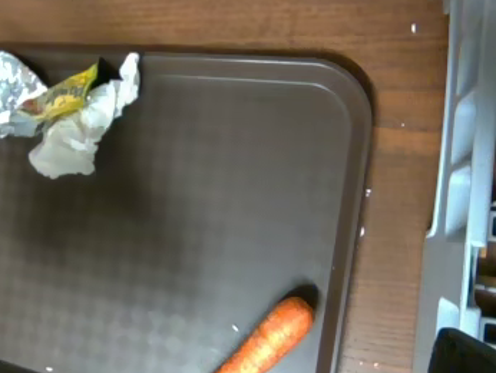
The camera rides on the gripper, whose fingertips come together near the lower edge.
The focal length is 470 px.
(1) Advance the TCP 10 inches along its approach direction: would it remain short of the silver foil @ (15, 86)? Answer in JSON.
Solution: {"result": true}
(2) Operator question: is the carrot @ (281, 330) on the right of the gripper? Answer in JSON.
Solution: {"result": true}
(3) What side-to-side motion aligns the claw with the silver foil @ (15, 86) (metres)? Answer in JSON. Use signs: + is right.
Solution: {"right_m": -0.164}
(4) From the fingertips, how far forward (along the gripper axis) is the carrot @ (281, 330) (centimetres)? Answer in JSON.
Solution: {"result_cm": 18.1}
